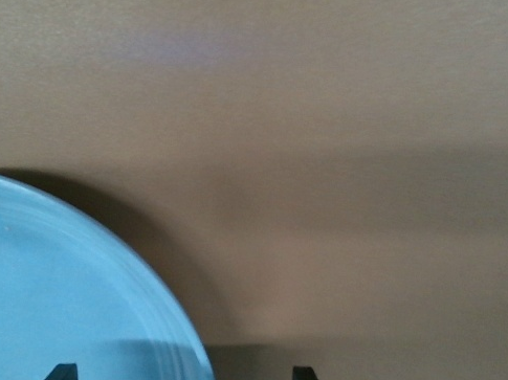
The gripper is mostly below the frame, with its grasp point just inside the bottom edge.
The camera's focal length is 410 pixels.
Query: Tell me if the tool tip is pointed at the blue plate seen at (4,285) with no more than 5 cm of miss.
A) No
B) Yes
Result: A)
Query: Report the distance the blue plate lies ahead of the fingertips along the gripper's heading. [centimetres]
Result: 0.5 cm.
